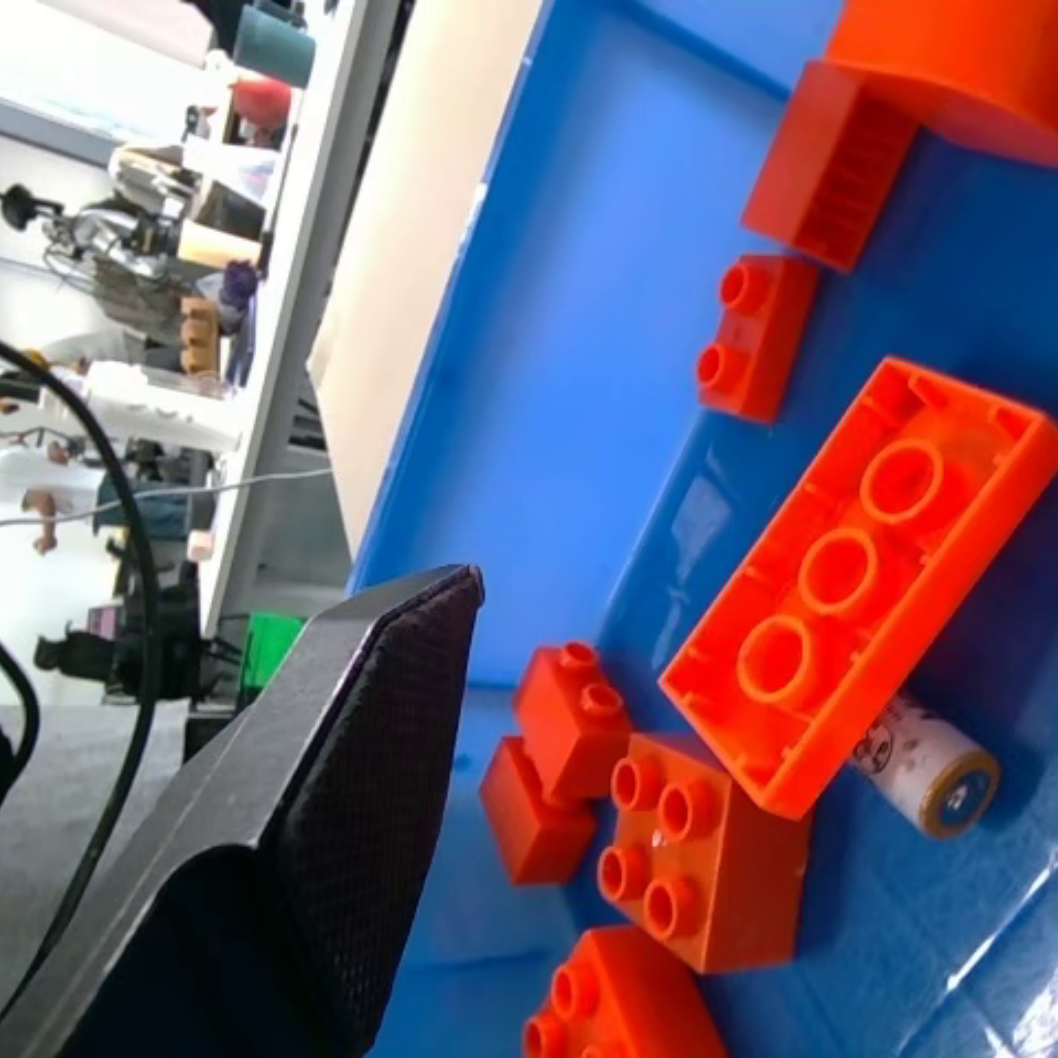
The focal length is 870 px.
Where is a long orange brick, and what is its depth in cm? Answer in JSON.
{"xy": [869, 585], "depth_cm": 11.8}
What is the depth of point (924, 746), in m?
0.12
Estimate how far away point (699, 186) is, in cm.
17.8
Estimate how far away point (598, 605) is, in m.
0.22
